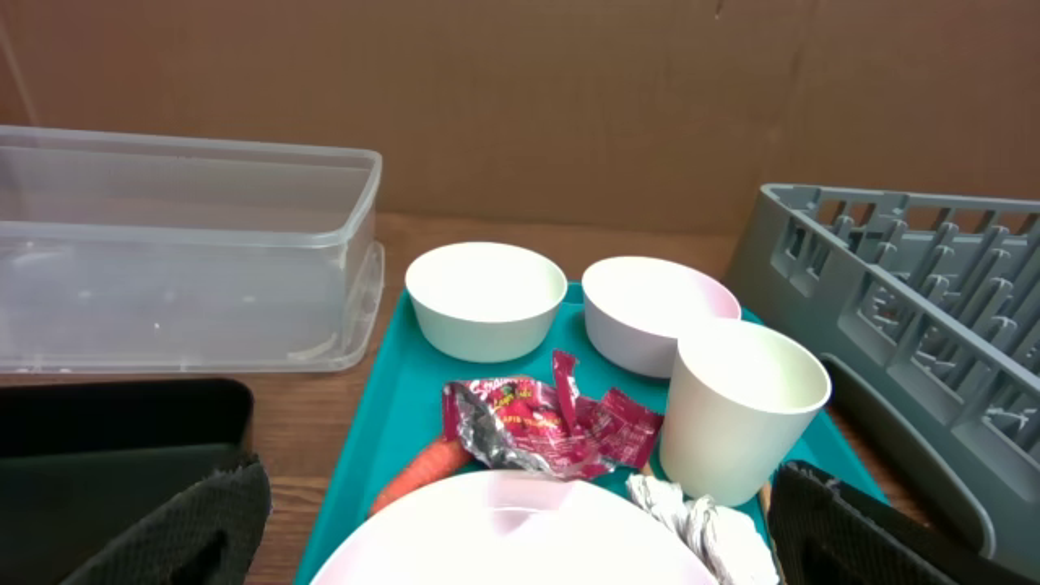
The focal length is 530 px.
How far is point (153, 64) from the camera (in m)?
0.519
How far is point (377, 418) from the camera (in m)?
0.320
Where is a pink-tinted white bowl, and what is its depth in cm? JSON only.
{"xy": [652, 294], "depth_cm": 44.2}
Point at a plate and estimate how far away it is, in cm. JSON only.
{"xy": [493, 527], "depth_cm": 26.1}
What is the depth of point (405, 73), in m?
0.533
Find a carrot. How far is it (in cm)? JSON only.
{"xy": [442, 457], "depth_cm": 28.3}
